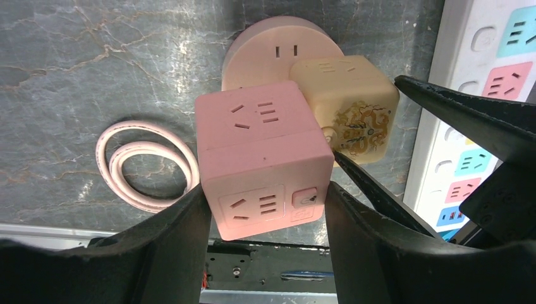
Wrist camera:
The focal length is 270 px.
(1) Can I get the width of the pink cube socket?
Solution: 5.6 centimetres or so.
